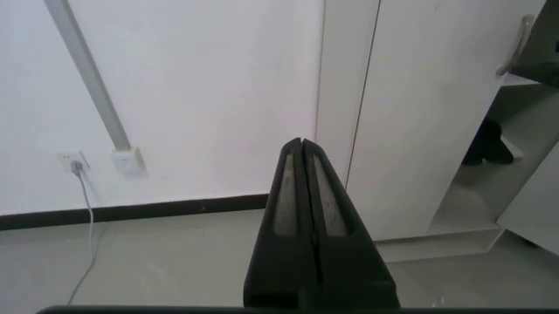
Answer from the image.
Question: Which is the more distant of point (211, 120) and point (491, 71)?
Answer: Point (211, 120)

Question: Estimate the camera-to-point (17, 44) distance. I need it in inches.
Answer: About 25.8 inches

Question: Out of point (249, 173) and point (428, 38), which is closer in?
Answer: Point (428, 38)

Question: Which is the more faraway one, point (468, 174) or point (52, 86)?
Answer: Point (468, 174)

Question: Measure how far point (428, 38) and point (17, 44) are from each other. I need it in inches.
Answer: About 34.3 inches

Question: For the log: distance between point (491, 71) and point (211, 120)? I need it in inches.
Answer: About 25.9 inches

